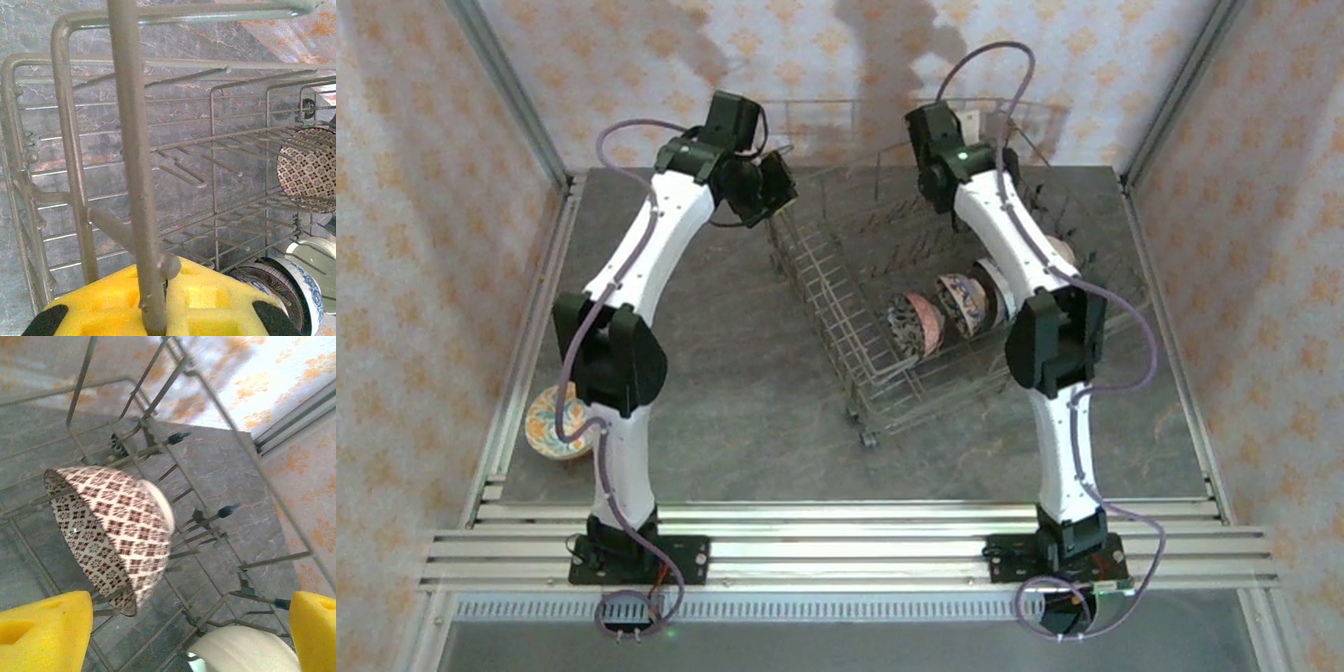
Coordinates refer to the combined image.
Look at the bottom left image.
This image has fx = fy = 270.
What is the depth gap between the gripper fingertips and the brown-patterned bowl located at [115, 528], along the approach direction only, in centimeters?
About 6.0 centimeters along the axis.
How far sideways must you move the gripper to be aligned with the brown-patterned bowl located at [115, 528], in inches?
Looks like 1.7 inches to the left.
